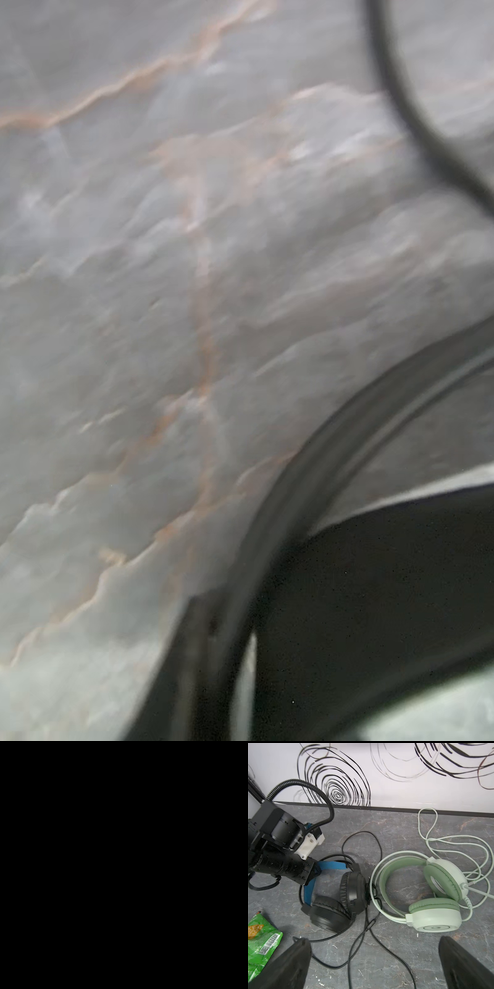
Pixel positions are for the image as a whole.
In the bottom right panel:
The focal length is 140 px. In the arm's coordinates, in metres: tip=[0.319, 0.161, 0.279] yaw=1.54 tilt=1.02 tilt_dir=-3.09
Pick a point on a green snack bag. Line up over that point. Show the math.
Green snack bag: pixel (252, 947)
Where the gripper would land: (389, 951)
Gap right in the picture: about -0.321 m
Gap up in the picture: about 0.011 m
Picture right, in the arm's axes = (cos(yaw), sin(yaw)) = (cos(1.54), sin(1.54)) = (0.031, 1.000)
Picture up, in the arm's axes = (-sin(yaw), cos(yaw)) = (-1.000, 0.031)
Move = gap right * picture right + gap up * picture up = -0.321 * (0.031, 1.000) + 0.011 * (-1.000, 0.031) = (-0.021, -0.321) m
New position = tip + move = (0.319, 0.161) + (-0.021, -0.321) = (0.298, -0.160) m
Distance to move = sqrt((-0.021)^2 + (-0.321)^2) = 0.322 m
Lined up already (within 0.02 m)? 0.322 >= 0.02, so no
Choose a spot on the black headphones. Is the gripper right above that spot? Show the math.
Black headphones: pixel (330, 913)
Where the gripper would land: (389, 951)
Gap right in the picture: about -0.111 m
Gap up in the picture: about 0.063 m
Picture right, in the arm's axes = (cos(yaw), sin(yaw)) = (cos(1.54), sin(1.54)) = (0.031, 1.000)
Picture up, in the arm's axes = (-sin(yaw), cos(yaw)) = (-1.000, 0.031)
Move = gap right * picture right + gap up * picture up = -0.111 * (0.031, 1.000) + 0.063 * (-1.000, 0.031) = (-0.066, -0.109) m
New position = tip + move = (0.319, 0.161) + (-0.066, -0.109) = (0.253, 0.052) m
Distance to move = sqrt((-0.066)^2 + (-0.109)^2) = 0.127 m
Lined up (within 0.02 m)? 0.127 >= 0.02, so no
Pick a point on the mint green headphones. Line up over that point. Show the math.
Mint green headphones: pixel (433, 917)
Where the gripper would land: (389, 951)
Gap right in the picture: about 0.089 m
Gap up in the picture: about 0.048 m
Picture right, in the arm's axes = (cos(yaw), sin(yaw)) = (cos(1.54), sin(1.54)) = (0.031, 1.000)
Picture up, in the arm's axes = (-sin(yaw), cos(yaw)) = (-1.000, 0.031)
Move = gap right * picture right + gap up * picture up = 0.089 * (0.031, 1.000) + 0.048 * (-1.000, 0.031) = (-0.045, 0.090) m
New position = tip + move = (0.319, 0.161) + (-0.045, 0.090) = (0.274, 0.251) m
Distance to move = sqrt((-0.045)^2 + 0.090^2) = 0.101 m
Lined up already (within 0.02 m)? 0.101 >= 0.02, so no
